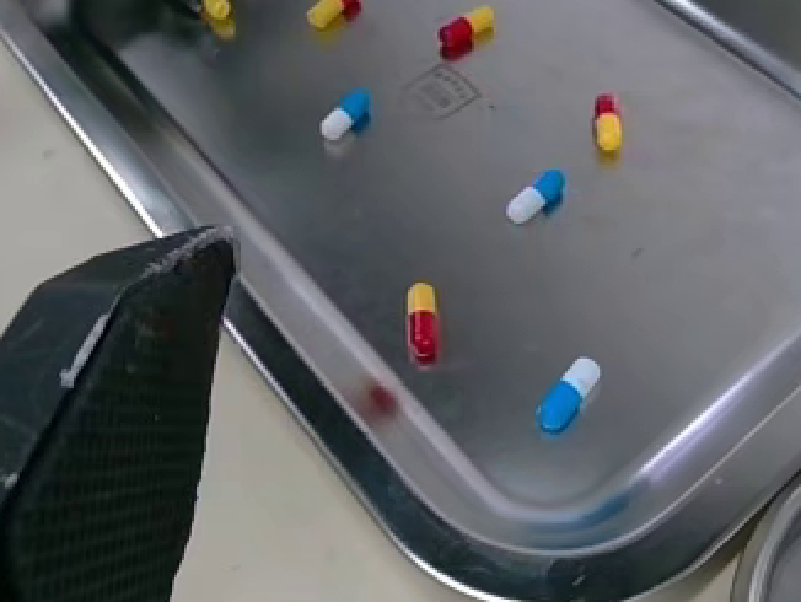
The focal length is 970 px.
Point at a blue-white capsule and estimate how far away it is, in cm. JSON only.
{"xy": [566, 396], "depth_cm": 23.6}
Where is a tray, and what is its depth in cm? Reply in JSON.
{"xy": [713, 266], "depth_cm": 26.4}
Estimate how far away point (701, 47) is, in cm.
31.9
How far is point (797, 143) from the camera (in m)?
0.291
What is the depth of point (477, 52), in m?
0.322
